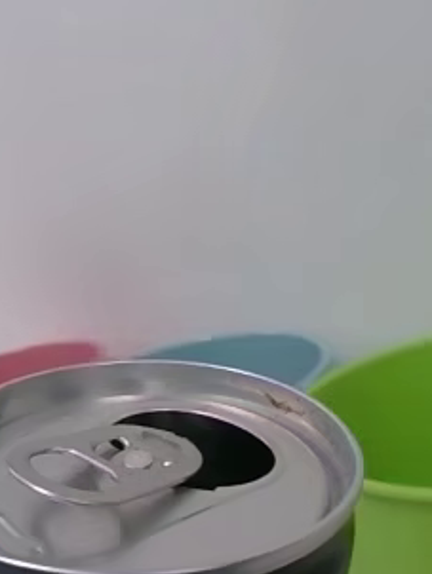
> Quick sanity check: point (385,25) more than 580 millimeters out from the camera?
no
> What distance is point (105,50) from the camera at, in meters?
It's 0.469 meters away.
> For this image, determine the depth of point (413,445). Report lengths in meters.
Its depth is about 0.356 meters.
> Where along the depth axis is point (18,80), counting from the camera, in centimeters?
The depth is 51.9 centimeters.
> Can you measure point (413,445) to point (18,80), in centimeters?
That's roughly 35.3 centimeters.
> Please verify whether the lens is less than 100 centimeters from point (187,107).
yes
